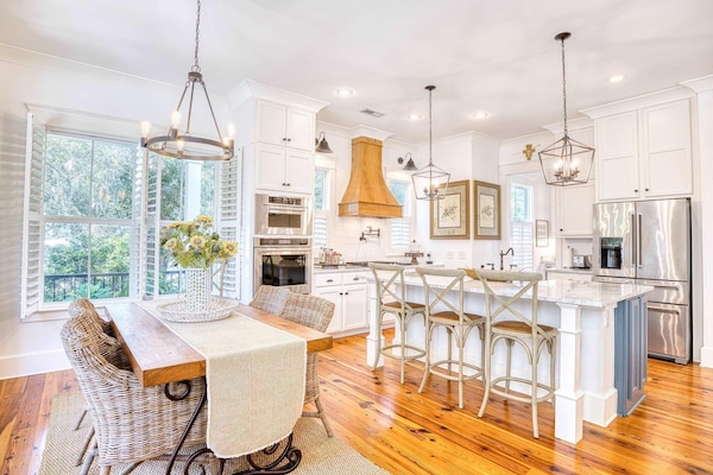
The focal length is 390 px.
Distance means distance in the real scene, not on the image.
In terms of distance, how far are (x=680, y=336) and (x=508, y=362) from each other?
2330mm

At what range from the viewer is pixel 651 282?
13.7 ft

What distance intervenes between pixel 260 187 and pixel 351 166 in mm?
1940

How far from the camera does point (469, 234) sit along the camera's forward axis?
5887mm

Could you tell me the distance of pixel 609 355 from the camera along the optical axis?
2.65 m

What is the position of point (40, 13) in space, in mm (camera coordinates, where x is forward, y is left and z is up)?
(2831, 2327, 1653)

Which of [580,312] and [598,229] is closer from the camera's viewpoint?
[580,312]

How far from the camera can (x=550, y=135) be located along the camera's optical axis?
5.60 meters

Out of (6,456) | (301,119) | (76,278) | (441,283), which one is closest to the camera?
(6,456)

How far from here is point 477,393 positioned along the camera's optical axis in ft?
10.4

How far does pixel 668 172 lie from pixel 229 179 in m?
4.82

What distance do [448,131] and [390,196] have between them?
4.27 ft

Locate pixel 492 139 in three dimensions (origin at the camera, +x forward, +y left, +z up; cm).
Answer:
(611, -216, 156)

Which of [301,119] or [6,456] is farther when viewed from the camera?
[301,119]

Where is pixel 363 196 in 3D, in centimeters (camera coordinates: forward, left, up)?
(541, -9, 58)

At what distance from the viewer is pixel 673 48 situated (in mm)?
3254

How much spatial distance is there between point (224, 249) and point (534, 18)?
274 cm

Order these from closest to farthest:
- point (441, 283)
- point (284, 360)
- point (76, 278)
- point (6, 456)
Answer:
point (284, 360), point (6, 456), point (441, 283), point (76, 278)

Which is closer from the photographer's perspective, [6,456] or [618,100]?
[6,456]

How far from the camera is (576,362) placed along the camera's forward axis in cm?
246

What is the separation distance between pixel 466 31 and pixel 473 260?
363 centimetres

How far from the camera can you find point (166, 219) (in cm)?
423

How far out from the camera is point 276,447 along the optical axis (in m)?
2.26
